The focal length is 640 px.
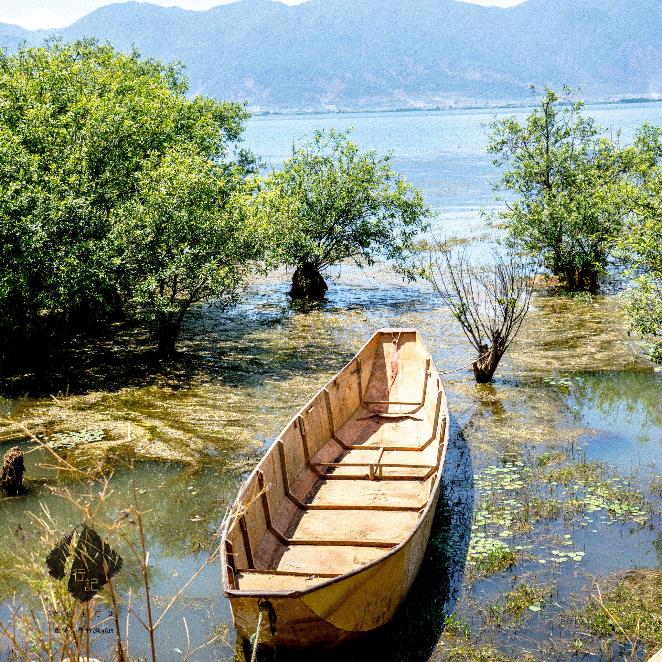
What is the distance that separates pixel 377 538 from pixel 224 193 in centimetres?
976

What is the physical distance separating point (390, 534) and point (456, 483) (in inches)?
85.1

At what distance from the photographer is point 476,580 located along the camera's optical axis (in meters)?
6.91

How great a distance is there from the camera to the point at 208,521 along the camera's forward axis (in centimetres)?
820

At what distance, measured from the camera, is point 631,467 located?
9320 millimetres

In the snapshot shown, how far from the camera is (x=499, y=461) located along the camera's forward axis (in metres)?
9.73

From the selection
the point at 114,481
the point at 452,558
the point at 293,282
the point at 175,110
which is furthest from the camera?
the point at 293,282

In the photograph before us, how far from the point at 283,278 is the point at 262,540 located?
684 inches

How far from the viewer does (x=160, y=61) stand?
2214 cm

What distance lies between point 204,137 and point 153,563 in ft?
41.0

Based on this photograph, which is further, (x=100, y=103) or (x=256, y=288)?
(x=256, y=288)

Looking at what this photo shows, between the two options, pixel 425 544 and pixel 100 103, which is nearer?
pixel 425 544

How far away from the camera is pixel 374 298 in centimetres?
2039

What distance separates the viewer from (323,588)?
17.0ft

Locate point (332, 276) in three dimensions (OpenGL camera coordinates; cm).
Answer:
(7, 202, -2388)

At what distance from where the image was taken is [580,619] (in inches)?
244

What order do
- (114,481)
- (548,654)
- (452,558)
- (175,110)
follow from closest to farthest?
(548,654)
(452,558)
(114,481)
(175,110)

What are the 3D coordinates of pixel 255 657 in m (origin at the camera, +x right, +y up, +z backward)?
(-0.63, -2.71, -5.35)

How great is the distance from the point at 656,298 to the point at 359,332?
295 inches

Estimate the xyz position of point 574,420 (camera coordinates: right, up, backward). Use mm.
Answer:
(4202, -1548, -11117)

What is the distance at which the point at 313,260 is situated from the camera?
1944 centimetres

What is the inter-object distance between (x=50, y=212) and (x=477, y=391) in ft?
29.1

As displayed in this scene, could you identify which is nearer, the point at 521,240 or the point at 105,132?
the point at 105,132
